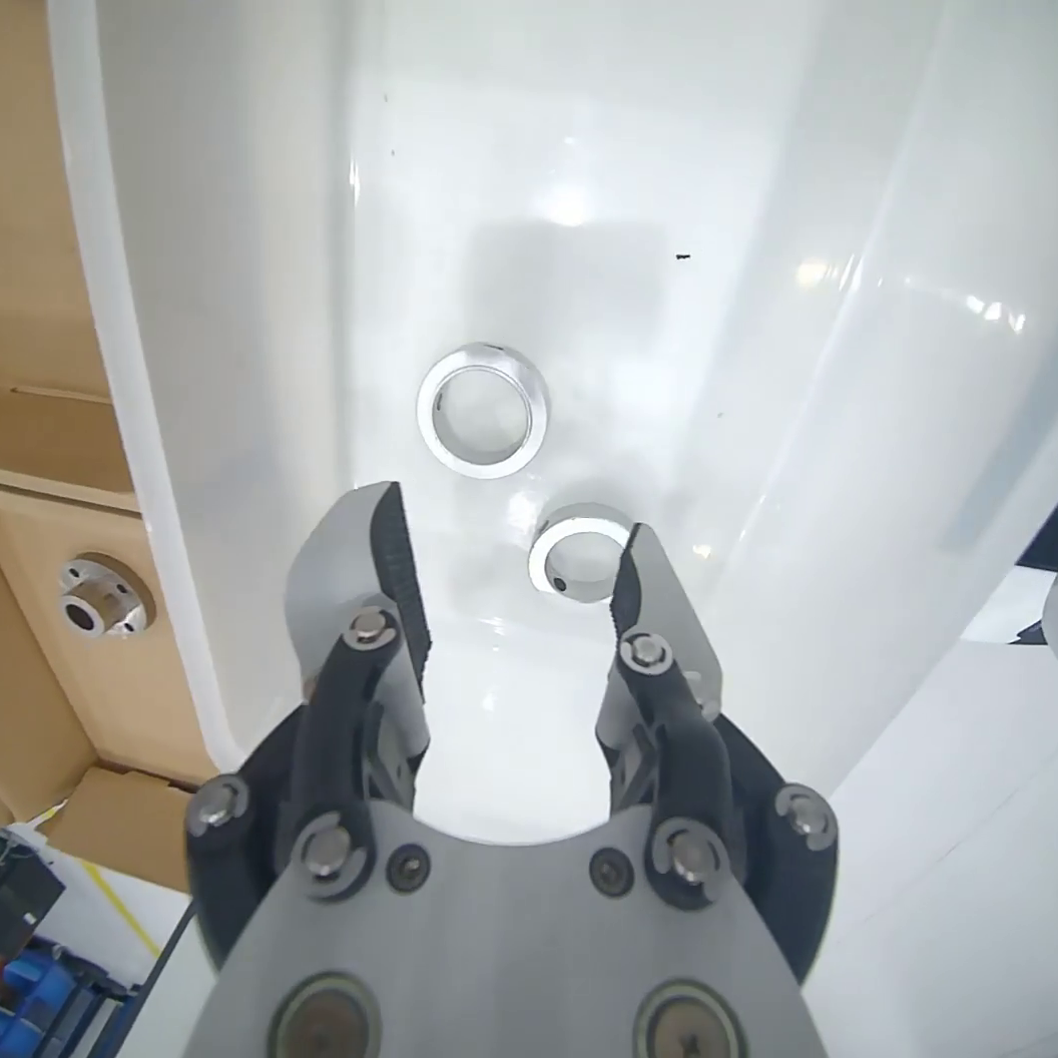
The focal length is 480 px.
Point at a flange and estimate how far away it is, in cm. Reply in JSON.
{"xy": [95, 606], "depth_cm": 25.0}
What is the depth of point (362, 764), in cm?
6.9
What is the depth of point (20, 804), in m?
0.329
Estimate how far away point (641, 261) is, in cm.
15.8
